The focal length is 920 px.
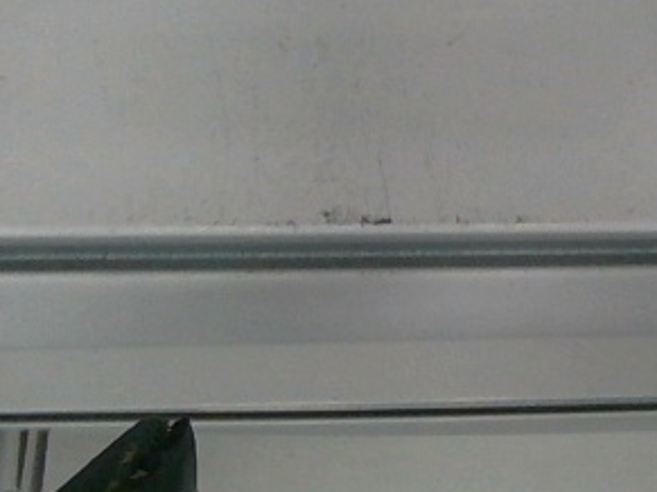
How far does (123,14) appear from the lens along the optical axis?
0.213 m

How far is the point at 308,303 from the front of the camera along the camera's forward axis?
7.61 inches

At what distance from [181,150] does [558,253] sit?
8.3cm

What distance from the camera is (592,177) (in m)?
0.188

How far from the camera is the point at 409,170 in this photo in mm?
193

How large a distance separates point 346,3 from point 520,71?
0.042 metres

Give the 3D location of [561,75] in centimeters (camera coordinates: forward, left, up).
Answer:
(19.6, -5.1, 3.8)

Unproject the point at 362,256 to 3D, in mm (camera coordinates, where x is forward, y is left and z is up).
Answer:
(190, -8, -2)

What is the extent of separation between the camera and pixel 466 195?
190 mm

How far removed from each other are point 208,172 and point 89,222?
0.026 m

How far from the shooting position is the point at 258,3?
0.210 meters

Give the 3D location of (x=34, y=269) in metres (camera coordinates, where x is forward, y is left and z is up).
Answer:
(0.198, 0.059, -0.005)

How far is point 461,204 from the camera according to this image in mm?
190

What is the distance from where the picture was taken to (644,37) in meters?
0.196

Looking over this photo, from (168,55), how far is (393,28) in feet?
0.164

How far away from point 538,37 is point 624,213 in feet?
0.149

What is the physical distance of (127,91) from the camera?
20.6 cm

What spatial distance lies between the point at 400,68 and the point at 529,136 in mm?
32
